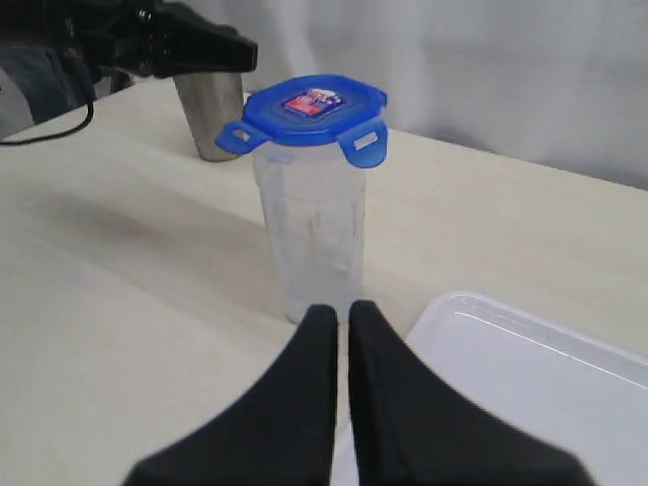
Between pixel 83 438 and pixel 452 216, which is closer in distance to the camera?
pixel 83 438

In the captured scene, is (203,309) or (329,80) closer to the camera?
(329,80)

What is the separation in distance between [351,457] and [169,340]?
16.9 cm

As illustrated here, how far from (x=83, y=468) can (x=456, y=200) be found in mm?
399

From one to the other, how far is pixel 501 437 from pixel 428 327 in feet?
1.086

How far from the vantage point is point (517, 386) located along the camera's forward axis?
34.3 centimetres

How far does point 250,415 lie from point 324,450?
14 mm

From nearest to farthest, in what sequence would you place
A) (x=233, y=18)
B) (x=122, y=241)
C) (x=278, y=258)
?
(x=278, y=258) → (x=122, y=241) → (x=233, y=18)

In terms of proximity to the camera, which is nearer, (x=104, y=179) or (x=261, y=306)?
(x=261, y=306)

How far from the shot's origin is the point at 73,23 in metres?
0.319

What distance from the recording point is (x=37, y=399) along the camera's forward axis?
35.4 centimetres

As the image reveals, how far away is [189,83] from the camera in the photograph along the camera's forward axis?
550 millimetres

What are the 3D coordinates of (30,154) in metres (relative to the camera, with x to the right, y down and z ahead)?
(-0.380, -0.089, 0.656)

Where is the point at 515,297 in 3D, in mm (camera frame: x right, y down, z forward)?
(158, 61, 410)

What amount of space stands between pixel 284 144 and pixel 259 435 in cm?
23.5

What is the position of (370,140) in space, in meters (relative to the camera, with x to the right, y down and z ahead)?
(0.028, -0.049, 0.295)

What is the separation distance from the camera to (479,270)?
437 millimetres

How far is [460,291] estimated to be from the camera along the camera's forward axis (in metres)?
0.415

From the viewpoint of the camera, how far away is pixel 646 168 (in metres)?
0.517

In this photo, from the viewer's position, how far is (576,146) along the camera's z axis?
0.545m

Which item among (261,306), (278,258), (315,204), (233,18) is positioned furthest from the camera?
(233,18)

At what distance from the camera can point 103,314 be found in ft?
1.371

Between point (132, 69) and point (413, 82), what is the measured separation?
1.225 feet
